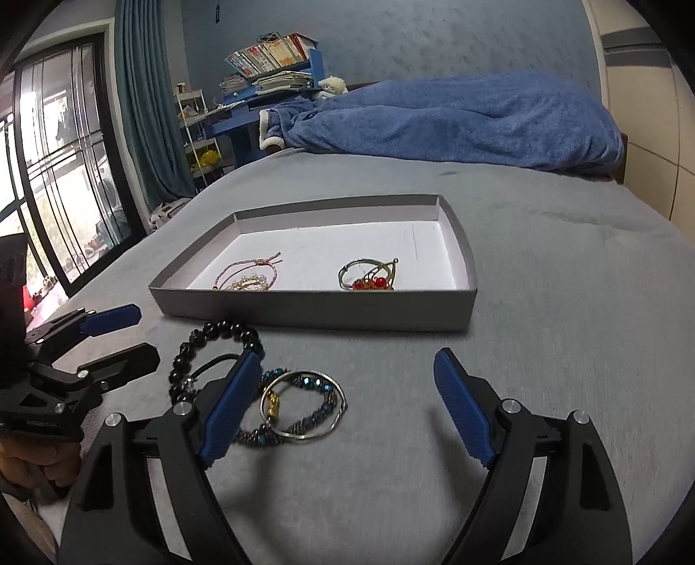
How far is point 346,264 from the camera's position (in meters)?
0.265

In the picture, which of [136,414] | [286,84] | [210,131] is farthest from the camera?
[210,131]

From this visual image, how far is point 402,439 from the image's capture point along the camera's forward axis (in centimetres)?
12.0

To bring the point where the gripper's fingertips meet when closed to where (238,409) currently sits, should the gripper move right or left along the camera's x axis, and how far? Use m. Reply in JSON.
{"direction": "left", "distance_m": 0.040}

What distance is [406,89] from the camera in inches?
34.77

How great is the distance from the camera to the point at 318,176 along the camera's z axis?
0.631 m

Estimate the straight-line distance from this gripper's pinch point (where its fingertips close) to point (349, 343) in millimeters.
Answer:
54

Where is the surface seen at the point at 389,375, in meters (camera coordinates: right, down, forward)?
(0.028, 0.056, 0.157)

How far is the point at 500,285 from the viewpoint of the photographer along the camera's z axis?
20.8cm

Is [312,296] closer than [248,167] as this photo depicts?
Yes

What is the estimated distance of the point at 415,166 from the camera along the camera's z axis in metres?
0.622

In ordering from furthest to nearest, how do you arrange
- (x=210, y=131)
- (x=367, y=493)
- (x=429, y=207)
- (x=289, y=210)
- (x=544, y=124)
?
1. (x=210, y=131)
2. (x=544, y=124)
3. (x=289, y=210)
4. (x=429, y=207)
5. (x=367, y=493)

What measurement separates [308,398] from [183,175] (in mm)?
2237

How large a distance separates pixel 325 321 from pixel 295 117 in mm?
1072

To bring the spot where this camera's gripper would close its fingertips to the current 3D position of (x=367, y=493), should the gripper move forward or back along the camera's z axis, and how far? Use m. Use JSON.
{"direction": "back", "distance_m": 0.030}

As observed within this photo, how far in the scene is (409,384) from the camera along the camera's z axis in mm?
149

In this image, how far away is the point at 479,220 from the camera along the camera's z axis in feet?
1.057

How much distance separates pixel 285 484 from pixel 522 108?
3.513ft

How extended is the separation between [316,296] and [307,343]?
37mm

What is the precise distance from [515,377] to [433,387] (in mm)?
55

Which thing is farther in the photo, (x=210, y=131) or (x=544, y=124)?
(x=210, y=131)

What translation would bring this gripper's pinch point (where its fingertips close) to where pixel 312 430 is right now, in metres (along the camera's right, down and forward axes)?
(-0.019, 0.044, 0.003)

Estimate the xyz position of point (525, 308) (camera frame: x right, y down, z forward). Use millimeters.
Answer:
(147, 19, 180)

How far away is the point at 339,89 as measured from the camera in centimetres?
131.0

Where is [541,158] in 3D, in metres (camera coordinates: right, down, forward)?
(0.597, -0.383, 0.577)

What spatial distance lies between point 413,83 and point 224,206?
0.951 metres

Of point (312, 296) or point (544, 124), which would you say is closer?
point (312, 296)
